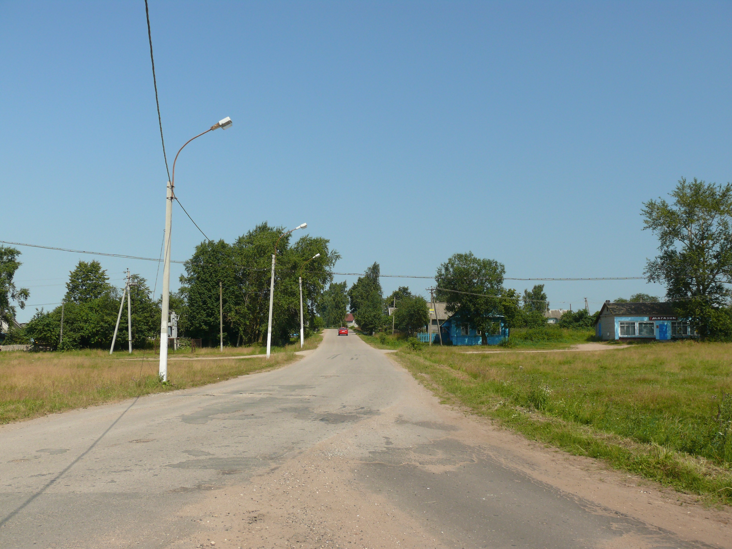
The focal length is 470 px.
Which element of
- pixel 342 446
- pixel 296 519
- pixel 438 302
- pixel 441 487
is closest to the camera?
pixel 296 519

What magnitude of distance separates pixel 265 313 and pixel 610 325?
4329 cm

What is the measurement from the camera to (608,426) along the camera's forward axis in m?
9.07

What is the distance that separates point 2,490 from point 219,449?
8.72ft

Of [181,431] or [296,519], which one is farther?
[181,431]

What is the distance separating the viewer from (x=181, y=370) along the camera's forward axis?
67.7 feet

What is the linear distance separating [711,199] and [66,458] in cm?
6391

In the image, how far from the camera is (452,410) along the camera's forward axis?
1177 cm

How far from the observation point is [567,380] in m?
19.2

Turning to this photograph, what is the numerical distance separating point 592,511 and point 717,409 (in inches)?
291

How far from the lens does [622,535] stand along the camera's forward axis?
4.30 meters

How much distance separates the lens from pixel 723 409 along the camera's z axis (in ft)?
28.4

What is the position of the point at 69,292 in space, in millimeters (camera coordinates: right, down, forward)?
(-44951, 2693, 71375)

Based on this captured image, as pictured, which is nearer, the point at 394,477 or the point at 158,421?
the point at 394,477

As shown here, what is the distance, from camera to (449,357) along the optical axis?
33406mm

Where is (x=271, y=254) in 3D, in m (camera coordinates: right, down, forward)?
(-11.00, -2.36, 54.62)

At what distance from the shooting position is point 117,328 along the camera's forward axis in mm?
46656

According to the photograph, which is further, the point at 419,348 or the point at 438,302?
the point at 438,302

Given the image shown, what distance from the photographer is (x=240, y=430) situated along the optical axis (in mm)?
8492

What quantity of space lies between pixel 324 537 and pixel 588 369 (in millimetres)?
23610

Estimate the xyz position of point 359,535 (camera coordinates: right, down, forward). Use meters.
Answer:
(-0.06, 2.28, 4.10)

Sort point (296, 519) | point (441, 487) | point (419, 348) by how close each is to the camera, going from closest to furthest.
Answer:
point (296, 519) → point (441, 487) → point (419, 348)

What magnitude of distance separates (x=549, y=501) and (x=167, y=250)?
13726 millimetres
